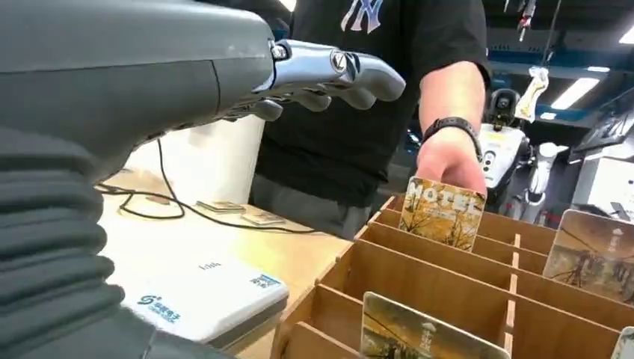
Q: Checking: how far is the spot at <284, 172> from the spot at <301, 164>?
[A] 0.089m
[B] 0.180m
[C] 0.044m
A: C
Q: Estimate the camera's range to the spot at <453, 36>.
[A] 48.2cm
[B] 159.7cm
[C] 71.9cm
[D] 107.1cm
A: A
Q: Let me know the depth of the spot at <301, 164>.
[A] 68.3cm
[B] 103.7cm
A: A
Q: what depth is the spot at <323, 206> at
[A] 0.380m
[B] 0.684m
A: B
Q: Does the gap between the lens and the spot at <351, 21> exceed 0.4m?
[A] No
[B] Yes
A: B
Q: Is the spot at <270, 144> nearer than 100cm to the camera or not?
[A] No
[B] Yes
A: B
